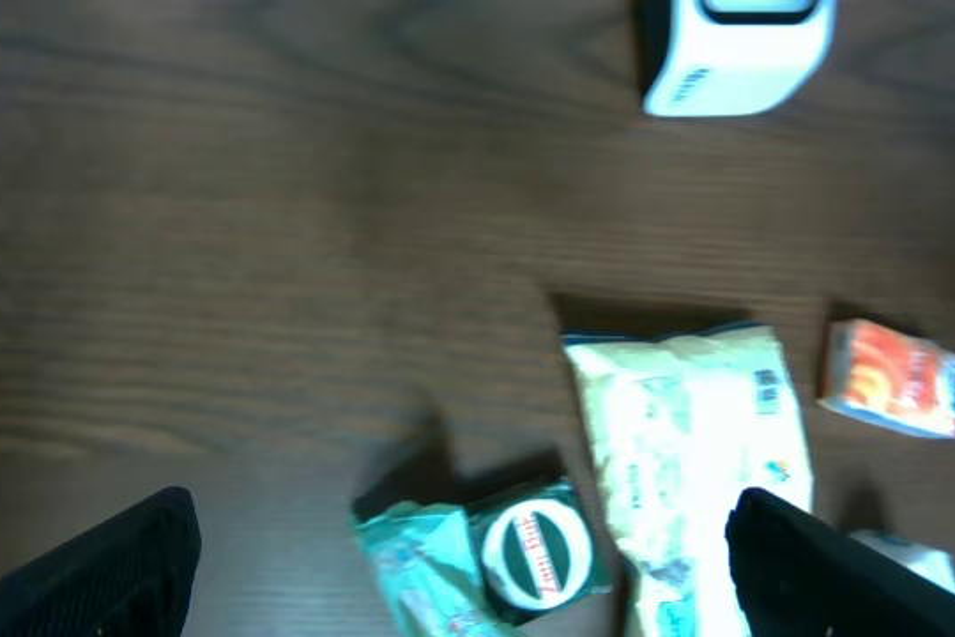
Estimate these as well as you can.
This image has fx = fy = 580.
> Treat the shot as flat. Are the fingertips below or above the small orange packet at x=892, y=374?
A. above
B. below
B.
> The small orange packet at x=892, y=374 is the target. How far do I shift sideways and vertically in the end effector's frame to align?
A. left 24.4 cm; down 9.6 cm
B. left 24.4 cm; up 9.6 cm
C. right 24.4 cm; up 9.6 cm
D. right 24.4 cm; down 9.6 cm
D.
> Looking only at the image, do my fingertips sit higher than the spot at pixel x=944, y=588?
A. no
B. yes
B.
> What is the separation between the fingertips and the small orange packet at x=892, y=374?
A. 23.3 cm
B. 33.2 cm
B.
